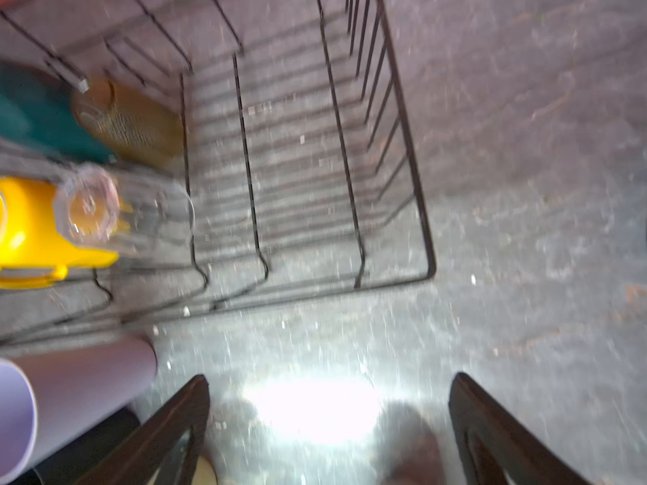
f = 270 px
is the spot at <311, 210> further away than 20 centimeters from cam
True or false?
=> True.
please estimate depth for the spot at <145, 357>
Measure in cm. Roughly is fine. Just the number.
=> 33
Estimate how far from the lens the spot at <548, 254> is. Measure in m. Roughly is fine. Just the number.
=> 0.26
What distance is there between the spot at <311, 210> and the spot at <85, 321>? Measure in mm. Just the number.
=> 340
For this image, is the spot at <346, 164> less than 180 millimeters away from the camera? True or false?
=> False.
